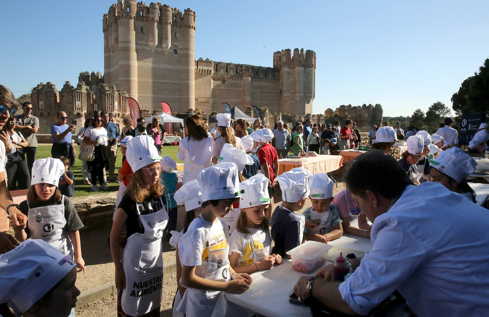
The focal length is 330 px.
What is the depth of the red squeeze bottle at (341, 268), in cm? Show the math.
Edges: (341, 252), (341, 281)
Real span: about 17.4 cm
Span in pixels = 281 - 252 = 29 px
Distance = focal length * real span / span in pixels = 330 * 17.4 / 29 = 198.0 cm
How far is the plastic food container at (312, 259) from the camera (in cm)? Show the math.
Edges: (292, 267), (332, 246)
Real span: about 32.1 cm
Span in pixels = sqrt((332 - 292)^2 + (267 - 246)^2) = 45 px
Distance = focal length * real span / span in pixels = 330 * 32.1 / 45 = 235.4 cm
